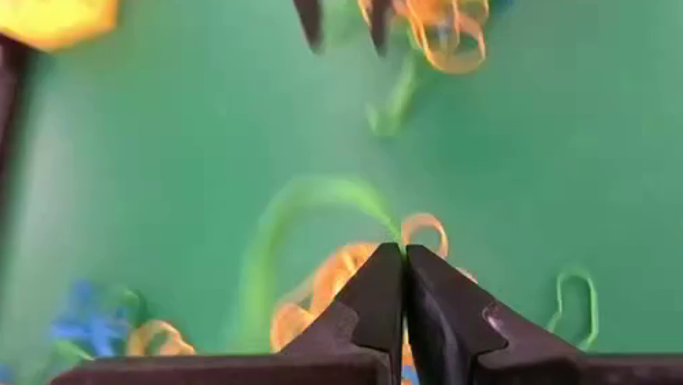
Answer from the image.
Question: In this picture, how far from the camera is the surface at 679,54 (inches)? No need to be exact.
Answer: 10 in

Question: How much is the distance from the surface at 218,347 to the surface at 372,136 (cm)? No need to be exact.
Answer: 18 cm

